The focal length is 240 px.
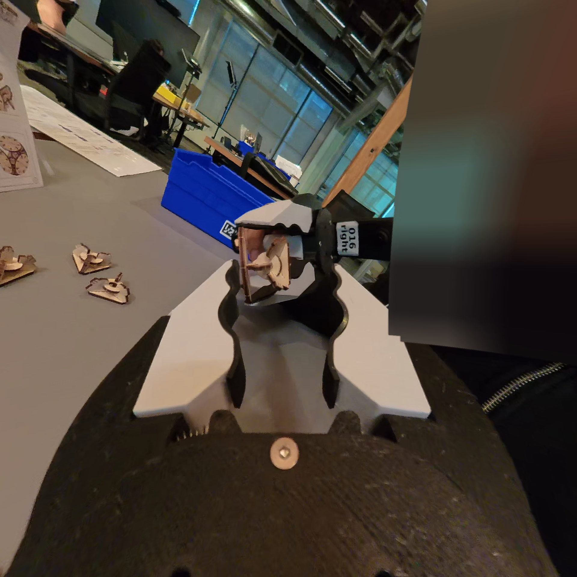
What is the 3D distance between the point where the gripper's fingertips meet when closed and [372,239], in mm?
146

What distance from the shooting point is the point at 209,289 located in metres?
0.107

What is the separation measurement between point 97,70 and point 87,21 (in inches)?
190.31

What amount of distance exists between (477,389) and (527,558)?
0.762 feet

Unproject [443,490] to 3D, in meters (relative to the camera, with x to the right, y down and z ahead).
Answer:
(0.029, 0.038, 0.045)

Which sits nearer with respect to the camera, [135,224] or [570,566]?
[570,566]

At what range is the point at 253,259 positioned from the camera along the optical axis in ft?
0.779

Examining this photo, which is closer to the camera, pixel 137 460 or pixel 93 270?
pixel 137 460

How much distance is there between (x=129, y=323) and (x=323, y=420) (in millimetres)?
214

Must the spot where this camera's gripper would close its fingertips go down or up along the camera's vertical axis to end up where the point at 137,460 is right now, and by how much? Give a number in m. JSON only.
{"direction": "down", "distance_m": 0.052}

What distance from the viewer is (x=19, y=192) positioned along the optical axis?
257 millimetres

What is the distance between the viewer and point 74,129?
0.479 metres

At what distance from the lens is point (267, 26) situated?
4.464m

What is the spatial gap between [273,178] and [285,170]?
3.497ft

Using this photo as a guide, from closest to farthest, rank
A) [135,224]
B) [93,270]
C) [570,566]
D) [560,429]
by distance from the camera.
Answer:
[570,566], [560,429], [93,270], [135,224]

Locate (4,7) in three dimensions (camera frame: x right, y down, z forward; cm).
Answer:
(-24.4, -24.2, 20.8)

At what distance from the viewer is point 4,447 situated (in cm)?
11.6

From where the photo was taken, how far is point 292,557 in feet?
0.125

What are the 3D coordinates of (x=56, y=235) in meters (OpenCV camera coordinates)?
(-0.230, -0.053, 0.240)

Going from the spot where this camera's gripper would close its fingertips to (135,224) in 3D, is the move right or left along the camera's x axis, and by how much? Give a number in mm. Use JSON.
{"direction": "left", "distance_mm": 216}

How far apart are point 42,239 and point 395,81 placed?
4379 mm

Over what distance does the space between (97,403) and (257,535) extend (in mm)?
51

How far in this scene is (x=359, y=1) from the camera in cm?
314.8

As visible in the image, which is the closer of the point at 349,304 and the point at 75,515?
the point at 75,515

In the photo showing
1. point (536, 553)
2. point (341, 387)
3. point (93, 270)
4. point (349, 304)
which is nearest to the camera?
point (536, 553)

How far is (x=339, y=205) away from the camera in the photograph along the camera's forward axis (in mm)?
2378

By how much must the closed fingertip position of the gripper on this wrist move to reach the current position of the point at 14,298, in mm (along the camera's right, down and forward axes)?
(-194, 22, 19)
